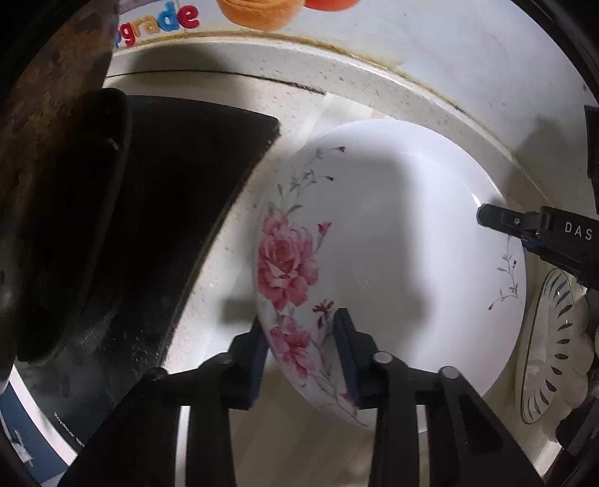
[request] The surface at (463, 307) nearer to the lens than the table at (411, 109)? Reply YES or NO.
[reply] YES
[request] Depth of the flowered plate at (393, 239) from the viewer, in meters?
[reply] Close to 0.150 meters.
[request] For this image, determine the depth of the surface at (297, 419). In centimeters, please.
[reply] 14.5 centimeters from the camera.
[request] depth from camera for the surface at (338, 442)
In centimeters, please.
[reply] Somewhere near 14.2 centimeters.
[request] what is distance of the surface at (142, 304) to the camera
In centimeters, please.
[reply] It's roughly 14.8 centimeters from the lens.
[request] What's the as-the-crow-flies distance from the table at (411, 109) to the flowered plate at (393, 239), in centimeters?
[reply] It comes to 14.0 centimeters.
